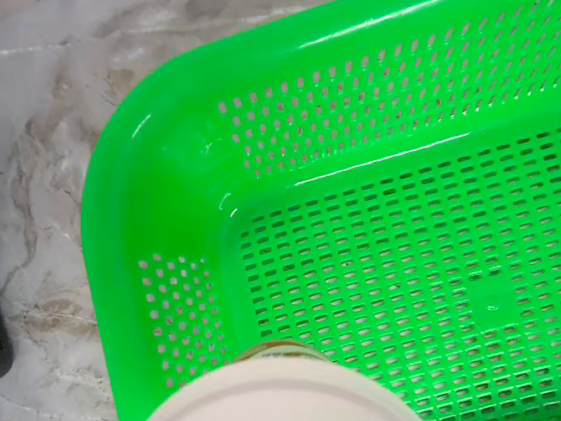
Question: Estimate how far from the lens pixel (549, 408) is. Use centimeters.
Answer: The camera is 22.6 cm from pixel (549, 408).

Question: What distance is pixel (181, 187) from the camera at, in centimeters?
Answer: Around 21.4 cm.

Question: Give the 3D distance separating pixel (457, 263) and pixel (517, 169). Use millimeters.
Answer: Around 61 mm, point to point.

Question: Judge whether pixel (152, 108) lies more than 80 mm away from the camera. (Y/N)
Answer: Y.

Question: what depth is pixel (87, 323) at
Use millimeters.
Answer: I'd say 265 mm.

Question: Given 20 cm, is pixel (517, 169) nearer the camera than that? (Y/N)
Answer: N.

